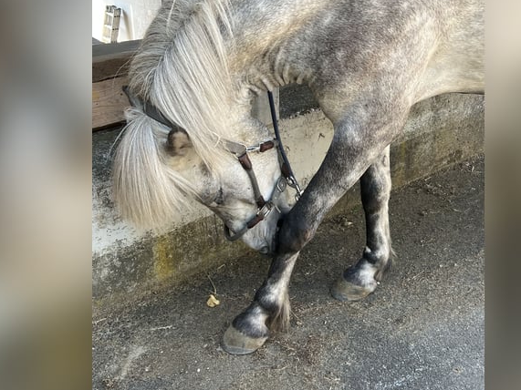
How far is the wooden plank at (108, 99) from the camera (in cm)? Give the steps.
Opposite edges: (110, 78), (110, 125)
True size ≈ 19.5 cm
Size in the image = 125 - 78 = 47 px
Focal length ≈ 620 px
Depth = focal length × true size / size in the image = 620 × 19.5 / 47 = 257.2 cm
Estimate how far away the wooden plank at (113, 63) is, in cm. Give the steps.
Opposite edges: (92, 47), (138, 47)
True size ≈ 19.6 cm
Size in the image = 138 - 92 = 46 px
Depth = focal length × true size / size in the image = 620 × 19.6 / 46 = 264.2 cm
